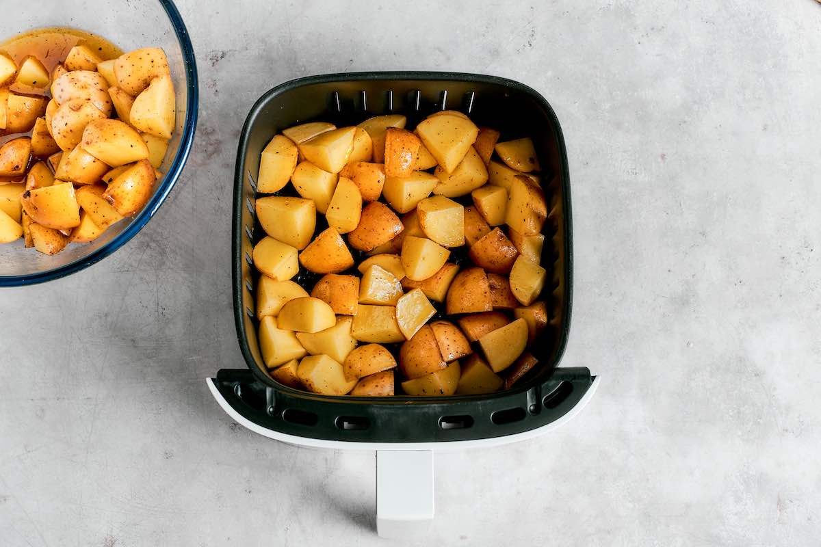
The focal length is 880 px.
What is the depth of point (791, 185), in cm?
67.7
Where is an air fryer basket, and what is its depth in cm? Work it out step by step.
Location: (407, 410)
Edges: (407, 72), (407, 439)
Span in pixels = 439 - 72 = 367 px
Actual span ≈ 23.5 cm
Depth = focal length × actual span / span in pixels = 880 × 23.5 / 367 = 56.3 cm
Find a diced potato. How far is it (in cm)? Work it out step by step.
Location: (447, 139)
Edges: (419, 122), (467, 150)
Span in pixels = √((467 - 419)² + (150 - 122)²) = 56 px
Actual span ≈ 3.7 cm
Depth = focal length × actual span / span in pixels = 880 × 3.7 / 56 = 58.1 cm
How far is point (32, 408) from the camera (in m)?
0.646
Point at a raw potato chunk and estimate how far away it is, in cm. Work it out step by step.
Location: (156, 108)
Edges: (150, 134), (163, 75)
Span in pixels = √((163 - 150)² + (134 - 75)²) = 60 px
Actual span ≈ 3.9 cm
Depth = focal length × actual span / span in pixels = 880 × 3.9 / 60 = 57.2 cm
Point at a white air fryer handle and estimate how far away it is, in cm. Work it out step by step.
Location: (403, 491)
Edges: (398, 537), (408, 450)
Span in pixels = √((408 - 398)² + (537 - 450)²) = 88 px
Actual span ≈ 5.3 cm
Depth = focal length × actual span / span in pixels = 880 × 5.3 / 88 = 53.0 cm
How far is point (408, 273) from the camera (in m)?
0.596
